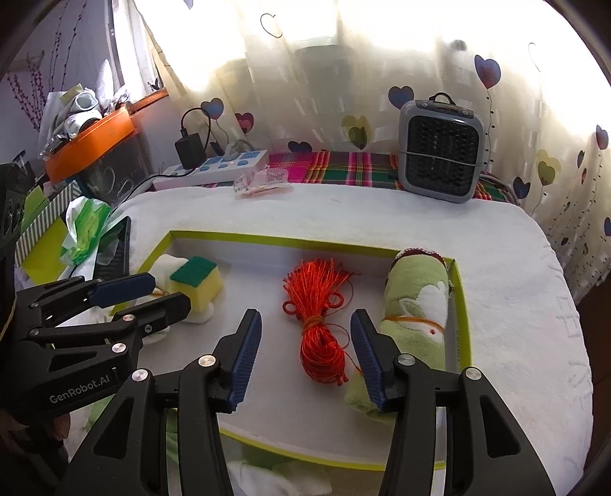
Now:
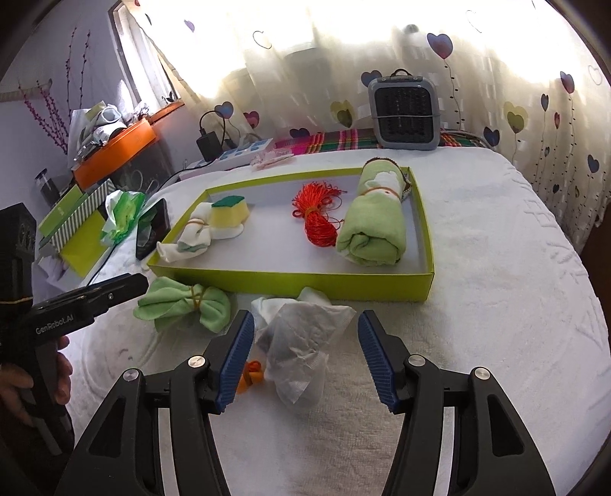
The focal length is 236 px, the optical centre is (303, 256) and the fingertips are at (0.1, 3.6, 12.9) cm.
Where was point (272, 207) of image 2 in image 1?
[255, 275]
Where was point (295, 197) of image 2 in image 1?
[288, 277]
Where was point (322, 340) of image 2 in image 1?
out of view
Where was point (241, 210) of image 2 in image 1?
[211, 285]
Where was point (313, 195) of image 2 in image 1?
[317, 290]
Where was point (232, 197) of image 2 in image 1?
[201, 263]
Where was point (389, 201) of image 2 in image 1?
[434, 348]
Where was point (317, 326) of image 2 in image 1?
out of view
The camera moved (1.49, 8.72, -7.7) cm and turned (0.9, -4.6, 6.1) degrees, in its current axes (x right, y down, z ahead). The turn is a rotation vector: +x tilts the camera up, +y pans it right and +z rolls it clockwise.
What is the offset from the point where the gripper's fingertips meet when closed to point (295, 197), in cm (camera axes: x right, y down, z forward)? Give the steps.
In image 1: (288, 277)
Lens distortion: small
Without the rotation = (288, 277) rotated by (-0.9, 4.6, -6.1) degrees = (309, 281)
Shift in y = 281 - 197 = 84 px
Pixels from centre = 281 - 256 = 25 px
Depth = (focal length × move down - pixels from centre × move ahead) / shift = (236 × 8.72 - 25 × (-7.7)) / 84 = (2057.92 - (-192.5)) / 84 = 2250.42 / 84 = 26.8 cm
Right of the camera = (x - centre x) × depth / focal length = (295 - 303) × 26.8 / 236 = -0.9 cm
Down from the camera = (y - centre y) × depth / focal length = (197 - 256) × 26.8 / 236 = -6.7 cm
From the fingertips = (right, down, depth) - fingertips = (-0.9, -6.7, 26.8) - (0.1, 3.6, 12.9) = (-1.0, -10.3, 13.9) cm
Is that point where the fingertips would close? no
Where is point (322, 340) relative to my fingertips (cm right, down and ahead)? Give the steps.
In image 1: out of view, so can't triangulate
Depth by eye ≈ 11.3 cm
Right of the camera ≈ 0.9 cm
Down from the camera ≈ 4.2 cm
From the fingertips = (right, down, depth) - fingertips = (0.9, 4.2, 11.3) - (0.1, 3.6, 12.9) = (0.8, 0.6, -1.6) cm
Is that point where the fingertips would close? yes
